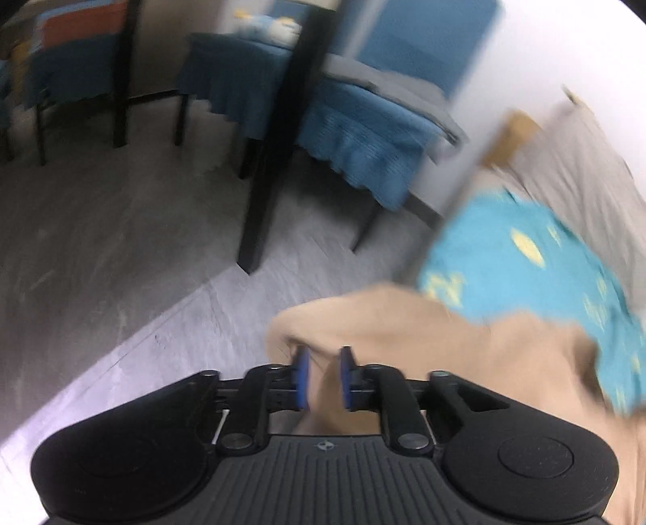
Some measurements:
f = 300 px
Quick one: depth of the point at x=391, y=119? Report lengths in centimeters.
Approximately 63 centimeters.
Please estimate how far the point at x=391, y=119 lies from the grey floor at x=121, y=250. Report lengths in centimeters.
Estimated: 72 centimeters.
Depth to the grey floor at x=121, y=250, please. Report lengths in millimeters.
Maybe 609 millimeters.
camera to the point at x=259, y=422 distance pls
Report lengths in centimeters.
I'd say 7 centimeters.
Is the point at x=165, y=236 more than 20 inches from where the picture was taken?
yep
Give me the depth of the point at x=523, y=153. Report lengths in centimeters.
Around 65 centimeters.
